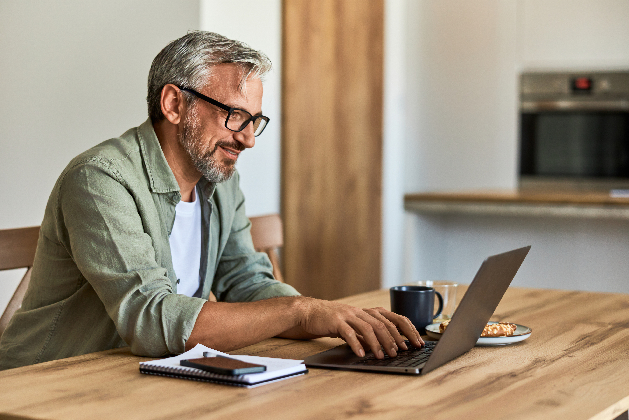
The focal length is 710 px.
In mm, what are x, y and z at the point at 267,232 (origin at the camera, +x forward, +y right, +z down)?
(1961, -129, 63)

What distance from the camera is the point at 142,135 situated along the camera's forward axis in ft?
4.48

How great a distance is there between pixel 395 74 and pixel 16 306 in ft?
8.73

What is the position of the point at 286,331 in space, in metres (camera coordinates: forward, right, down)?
(1.20, -0.05, 0.21)

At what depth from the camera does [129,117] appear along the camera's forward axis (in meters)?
2.58

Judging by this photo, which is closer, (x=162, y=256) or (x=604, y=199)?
(x=162, y=256)

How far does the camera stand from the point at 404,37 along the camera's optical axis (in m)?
3.80

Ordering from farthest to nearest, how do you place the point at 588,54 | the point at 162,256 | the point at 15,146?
the point at 588,54 → the point at 15,146 → the point at 162,256

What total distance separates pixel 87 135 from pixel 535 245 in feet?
7.10

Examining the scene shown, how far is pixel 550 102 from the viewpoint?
369 centimetres

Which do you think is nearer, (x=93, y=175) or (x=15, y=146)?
(x=93, y=175)

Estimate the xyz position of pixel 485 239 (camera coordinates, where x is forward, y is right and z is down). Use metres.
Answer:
(3.55, 0.85, 0.15)

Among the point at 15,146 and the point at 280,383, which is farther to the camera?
the point at 15,146

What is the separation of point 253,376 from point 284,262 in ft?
8.41

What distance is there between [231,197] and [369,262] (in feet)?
7.07

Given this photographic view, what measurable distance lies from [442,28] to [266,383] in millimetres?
3195

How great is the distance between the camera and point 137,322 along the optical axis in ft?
3.51

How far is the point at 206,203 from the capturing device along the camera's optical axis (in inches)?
59.2

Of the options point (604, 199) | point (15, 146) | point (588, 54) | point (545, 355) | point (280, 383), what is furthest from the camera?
point (588, 54)

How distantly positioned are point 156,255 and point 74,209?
18 centimetres

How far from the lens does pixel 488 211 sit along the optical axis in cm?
328

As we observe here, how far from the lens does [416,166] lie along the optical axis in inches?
152

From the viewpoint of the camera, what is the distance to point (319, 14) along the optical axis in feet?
11.2
